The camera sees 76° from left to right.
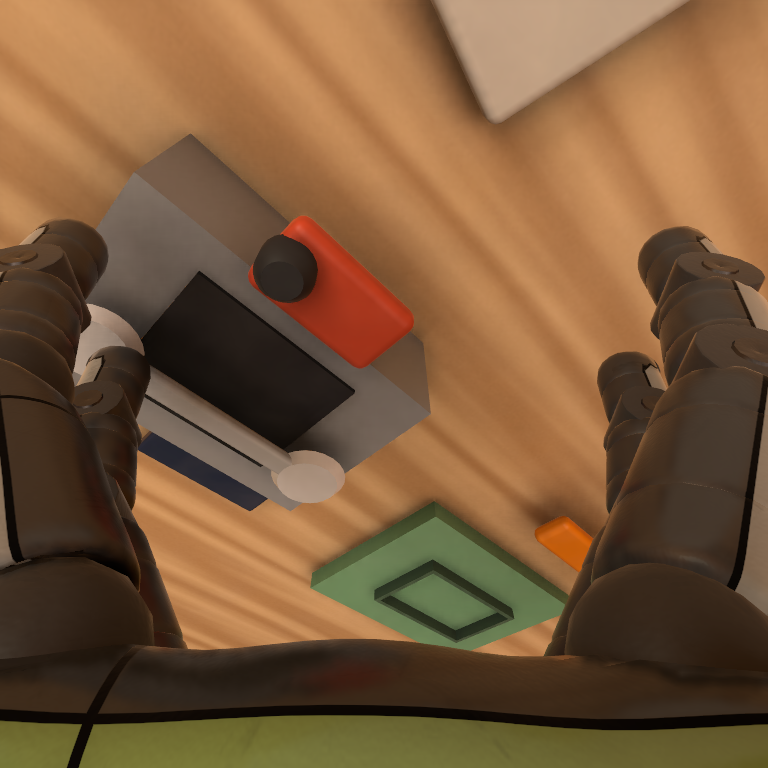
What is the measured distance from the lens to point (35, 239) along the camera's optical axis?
10.7 cm

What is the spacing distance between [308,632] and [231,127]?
0.397 m

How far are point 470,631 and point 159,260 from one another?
0.354 metres

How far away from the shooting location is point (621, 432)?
0.119m

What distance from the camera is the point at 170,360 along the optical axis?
7.09 inches

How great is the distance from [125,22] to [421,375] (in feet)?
0.536

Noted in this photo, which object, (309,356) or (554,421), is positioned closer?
(309,356)

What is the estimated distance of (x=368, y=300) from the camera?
0.496 ft

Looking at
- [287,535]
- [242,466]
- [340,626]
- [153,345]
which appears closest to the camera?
[153,345]

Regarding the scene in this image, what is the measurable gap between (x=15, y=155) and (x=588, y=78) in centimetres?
21.6

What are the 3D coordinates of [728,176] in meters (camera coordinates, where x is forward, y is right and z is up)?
(0.193, 0.136, 0.082)

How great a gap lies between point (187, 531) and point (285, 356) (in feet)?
0.716

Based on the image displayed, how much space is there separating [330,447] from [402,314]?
0.259 ft

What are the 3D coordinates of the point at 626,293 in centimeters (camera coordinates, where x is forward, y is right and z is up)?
(22.5, 11.1, 4.1)

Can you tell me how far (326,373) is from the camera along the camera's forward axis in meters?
0.183

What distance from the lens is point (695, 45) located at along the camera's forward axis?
0.548 feet

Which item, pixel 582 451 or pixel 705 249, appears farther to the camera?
pixel 582 451

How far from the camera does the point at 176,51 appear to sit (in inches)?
6.63

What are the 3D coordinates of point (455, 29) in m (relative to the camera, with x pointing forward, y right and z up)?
(0.151, 0.022, 0.109)

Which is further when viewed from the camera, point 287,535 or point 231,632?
point 231,632

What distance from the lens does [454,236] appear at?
0.684ft

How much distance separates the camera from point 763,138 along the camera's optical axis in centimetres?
18.5

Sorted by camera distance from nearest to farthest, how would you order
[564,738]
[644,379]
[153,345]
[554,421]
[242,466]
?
1. [564,738]
2. [644,379]
3. [153,345]
4. [242,466]
5. [554,421]
